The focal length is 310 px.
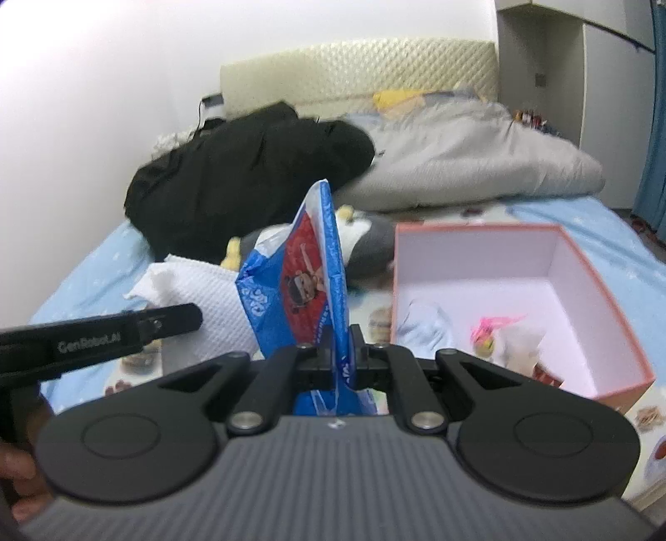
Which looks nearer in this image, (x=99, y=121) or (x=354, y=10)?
(x=99, y=121)

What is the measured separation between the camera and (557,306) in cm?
43.8

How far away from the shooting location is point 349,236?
0.527m

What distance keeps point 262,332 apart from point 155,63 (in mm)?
2346

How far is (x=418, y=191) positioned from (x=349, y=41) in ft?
4.891

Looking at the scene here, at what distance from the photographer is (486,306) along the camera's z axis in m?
0.479

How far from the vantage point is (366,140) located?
679 mm

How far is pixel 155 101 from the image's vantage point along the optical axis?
1.655m

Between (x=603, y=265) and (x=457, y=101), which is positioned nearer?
(x=603, y=265)

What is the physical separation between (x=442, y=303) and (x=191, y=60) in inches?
89.59

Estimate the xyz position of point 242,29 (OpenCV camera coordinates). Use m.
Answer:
(-0.648, -1.537, 1.588)

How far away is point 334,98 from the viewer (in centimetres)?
176.7

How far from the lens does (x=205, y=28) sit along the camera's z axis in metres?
1.569

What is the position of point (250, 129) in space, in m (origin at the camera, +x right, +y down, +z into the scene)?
(-0.236, -0.345, 0.757)

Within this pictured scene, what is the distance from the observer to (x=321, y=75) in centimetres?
169.9

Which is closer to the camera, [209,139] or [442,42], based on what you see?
[209,139]

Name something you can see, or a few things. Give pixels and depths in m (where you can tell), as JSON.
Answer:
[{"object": "padded headboard", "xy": [358, 71], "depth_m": 1.668}, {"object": "grey duvet", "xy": [470, 158]}, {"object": "open pink box", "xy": [591, 271], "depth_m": 0.337}, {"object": "crumpled white tissue", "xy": [208, 291], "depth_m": 0.203}]

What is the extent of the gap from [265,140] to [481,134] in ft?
2.561
